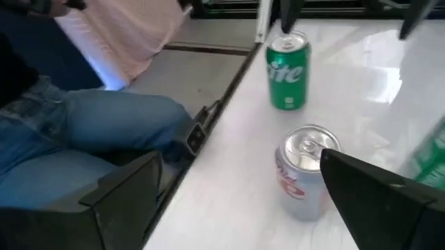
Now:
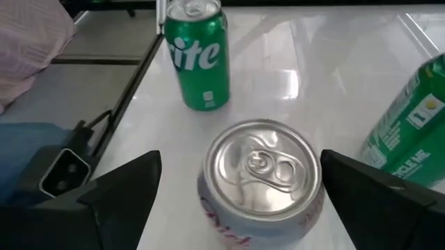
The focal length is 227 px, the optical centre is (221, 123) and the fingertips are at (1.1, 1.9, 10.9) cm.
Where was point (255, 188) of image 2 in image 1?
[303, 157]
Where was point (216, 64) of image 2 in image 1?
[298, 80]
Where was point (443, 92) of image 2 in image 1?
out of view
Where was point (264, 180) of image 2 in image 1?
[309, 155]
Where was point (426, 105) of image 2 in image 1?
out of view
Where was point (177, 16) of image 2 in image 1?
[275, 47]
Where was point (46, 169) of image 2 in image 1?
[189, 132]
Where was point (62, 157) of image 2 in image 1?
[195, 127]
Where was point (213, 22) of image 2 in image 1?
[300, 53]
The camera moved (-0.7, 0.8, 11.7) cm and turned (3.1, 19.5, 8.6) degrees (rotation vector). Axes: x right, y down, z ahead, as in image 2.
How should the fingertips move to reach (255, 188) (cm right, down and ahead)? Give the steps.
Match in image 1: (303, 157)
Lens distortion: small, but the parallax is too slight for a reliable depth
Depth ≈ 10.0 cm
Right of the camera = (x - centre x) · depth / focal length = (255 - 221) · 10.0 / 227 = 1.5 cm
Down from the camera = (y - centre y) · depth / focal length = (188 - 123) · 10.0 / 227 = 2.9 cm
Offset = (right, down, depth) - fingertips = (1.5, 2.9, 10.0) - (1.1, 1.9, 10.9) = (0.4, 1.0, -0.9) cm
If I closed now, would that point be between the fingertips? yes
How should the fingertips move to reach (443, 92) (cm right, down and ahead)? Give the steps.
Match in image 1: out of view, so can't triangulate
Depth ≈ 14.0 cm
Right of the camera ≈ 13.9 cm
Down from the camera ≈ -1.9 cm
Offset = (right, down, depth) - fingertips = (13.9, -1.9, 14.0) - (1.1, 1.9, 10.9) = (12.8, -3.8, 3.1) cm
If I closed now, would that point be between the fingertips? no
